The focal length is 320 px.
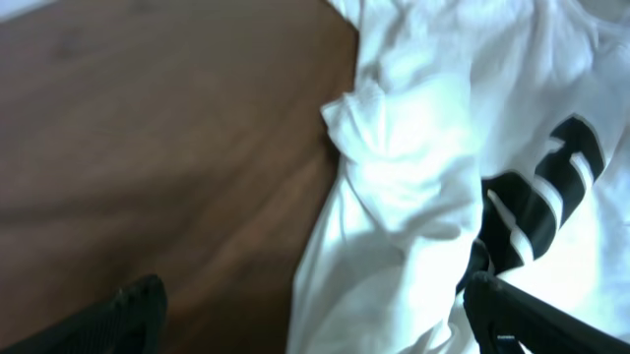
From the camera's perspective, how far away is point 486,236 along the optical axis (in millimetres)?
194

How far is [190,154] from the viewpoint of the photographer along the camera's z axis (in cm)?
22.4

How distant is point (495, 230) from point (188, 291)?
0.182 metres

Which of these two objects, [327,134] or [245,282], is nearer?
[245,282]

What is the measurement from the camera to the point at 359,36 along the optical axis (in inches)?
12.54

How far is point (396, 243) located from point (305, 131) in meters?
0.114

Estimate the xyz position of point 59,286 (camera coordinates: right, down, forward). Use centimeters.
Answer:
(-13.8, 5.8, 16.9)

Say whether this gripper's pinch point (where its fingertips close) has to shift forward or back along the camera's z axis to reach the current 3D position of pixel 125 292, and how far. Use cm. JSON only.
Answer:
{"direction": "back", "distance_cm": 1.8}

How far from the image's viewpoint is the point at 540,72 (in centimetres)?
25.9

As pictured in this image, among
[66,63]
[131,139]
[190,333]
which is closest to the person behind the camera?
[190,333]

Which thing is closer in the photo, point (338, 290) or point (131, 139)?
point (338, 290)

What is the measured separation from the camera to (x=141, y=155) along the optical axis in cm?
22.1

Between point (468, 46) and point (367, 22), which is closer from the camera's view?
point (468, 46)

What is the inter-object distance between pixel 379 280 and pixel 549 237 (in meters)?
0.102

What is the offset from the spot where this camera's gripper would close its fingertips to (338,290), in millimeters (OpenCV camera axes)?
(12, 28, 80)

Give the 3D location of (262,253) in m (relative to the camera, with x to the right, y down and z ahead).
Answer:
(-0.033, 0.044, 0.188)

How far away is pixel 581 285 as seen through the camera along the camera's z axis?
18.3 centimetres

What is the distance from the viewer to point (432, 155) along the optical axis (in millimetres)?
202

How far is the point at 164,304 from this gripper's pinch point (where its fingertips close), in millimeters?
46

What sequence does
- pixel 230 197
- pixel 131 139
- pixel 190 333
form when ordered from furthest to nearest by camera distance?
pixel 131 139, pixel 230 197, pixel 190 333

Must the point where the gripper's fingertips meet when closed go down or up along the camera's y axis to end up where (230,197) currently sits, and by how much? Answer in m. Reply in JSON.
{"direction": "up", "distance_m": 0.021}

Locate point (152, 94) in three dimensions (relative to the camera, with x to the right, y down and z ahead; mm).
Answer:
(-133, -66, 256)

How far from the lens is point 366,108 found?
8.60 inches

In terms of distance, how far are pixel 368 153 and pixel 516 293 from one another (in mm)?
131

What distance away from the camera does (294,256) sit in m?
0.188

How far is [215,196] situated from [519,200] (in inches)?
7.58

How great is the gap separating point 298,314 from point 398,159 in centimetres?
10.7
